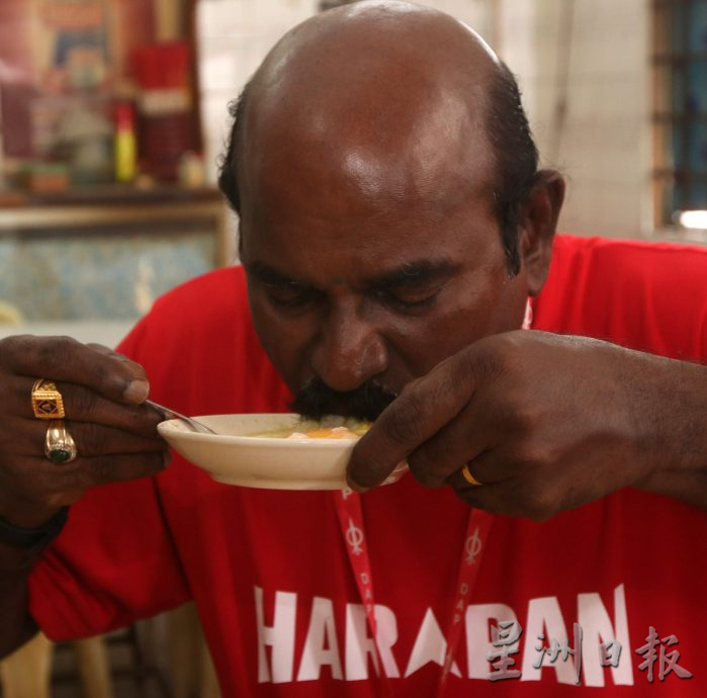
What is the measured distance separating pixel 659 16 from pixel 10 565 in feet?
14.6

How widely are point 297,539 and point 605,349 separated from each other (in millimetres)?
606

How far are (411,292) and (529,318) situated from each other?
329 millimetres

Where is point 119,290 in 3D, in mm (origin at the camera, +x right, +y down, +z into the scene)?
(-1173, -292, 5168)

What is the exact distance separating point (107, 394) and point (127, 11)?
15.4ft

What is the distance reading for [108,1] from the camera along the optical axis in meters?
5.39

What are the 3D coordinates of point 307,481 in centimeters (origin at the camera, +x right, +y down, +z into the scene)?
(-5, 14, 107)

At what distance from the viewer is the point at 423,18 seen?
1.31m

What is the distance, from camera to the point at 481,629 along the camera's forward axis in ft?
4.53

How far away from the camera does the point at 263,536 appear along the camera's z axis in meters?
1.50

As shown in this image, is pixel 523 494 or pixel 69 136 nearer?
pixel 523 494

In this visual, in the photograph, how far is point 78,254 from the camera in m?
5.12

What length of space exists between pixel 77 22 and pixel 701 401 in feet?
16.2

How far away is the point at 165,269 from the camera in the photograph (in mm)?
5191

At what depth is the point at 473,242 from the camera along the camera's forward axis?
1272 millimetres

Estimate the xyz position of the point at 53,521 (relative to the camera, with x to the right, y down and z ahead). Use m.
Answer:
(-0.41, 0.23, 1.39)

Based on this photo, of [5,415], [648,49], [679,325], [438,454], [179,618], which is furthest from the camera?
[648,49]

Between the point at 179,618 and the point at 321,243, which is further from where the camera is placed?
the point at 179,618

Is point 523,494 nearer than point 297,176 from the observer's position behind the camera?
Yes

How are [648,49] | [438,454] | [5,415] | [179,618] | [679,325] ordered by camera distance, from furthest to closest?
[648,49]
[179,618]
[679,325]
[5,415]
[438,454]

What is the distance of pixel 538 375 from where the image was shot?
1.00 metres

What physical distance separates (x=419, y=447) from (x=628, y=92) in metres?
4.46

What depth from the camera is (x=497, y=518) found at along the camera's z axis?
1427 mm
